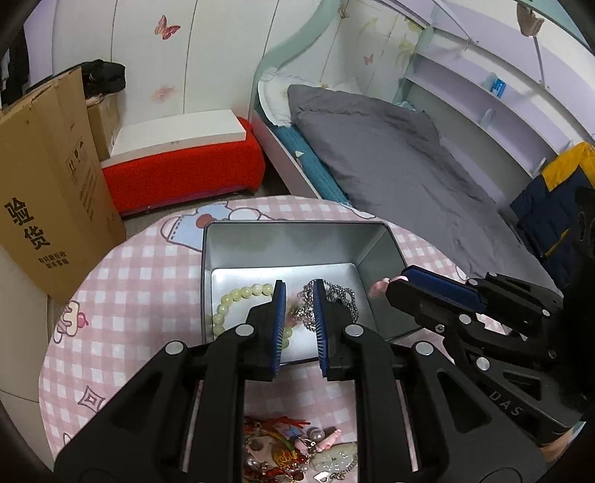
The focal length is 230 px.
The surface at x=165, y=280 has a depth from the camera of 17.3 cm.
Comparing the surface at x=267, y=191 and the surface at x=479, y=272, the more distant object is the surface at x=267, y=191.
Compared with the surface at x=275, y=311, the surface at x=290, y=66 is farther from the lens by 95.7 cm.
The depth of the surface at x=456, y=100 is 109.3 cm.
